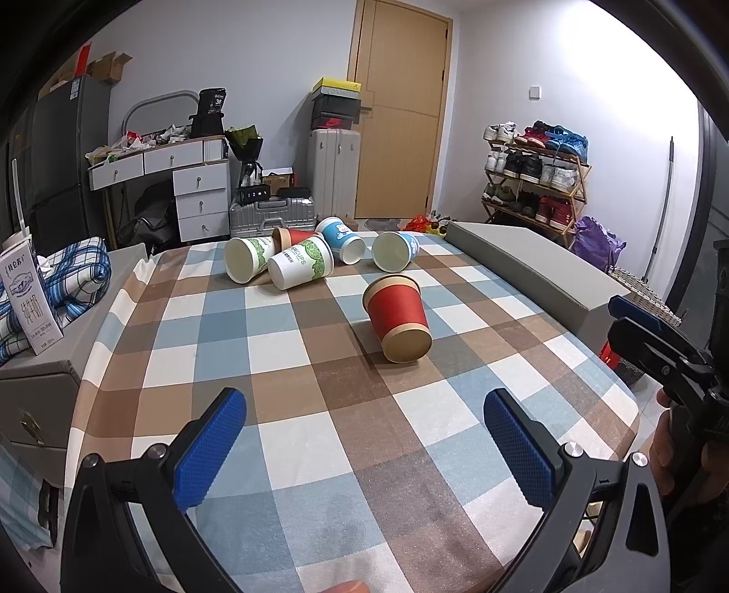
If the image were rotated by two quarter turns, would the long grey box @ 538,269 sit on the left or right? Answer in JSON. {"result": "left"}
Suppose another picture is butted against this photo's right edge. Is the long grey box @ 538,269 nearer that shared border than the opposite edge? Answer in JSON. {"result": "yes"}
